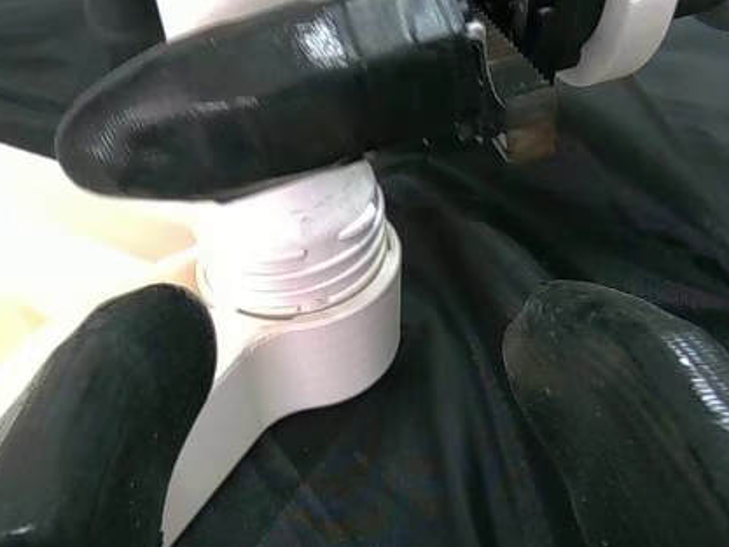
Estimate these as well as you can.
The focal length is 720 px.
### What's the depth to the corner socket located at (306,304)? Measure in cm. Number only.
16.9

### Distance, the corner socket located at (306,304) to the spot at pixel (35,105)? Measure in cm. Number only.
22.7

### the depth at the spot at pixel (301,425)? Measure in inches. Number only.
7.7

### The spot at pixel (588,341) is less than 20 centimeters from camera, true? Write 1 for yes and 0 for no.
1

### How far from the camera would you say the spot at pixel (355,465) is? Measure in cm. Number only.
18.5

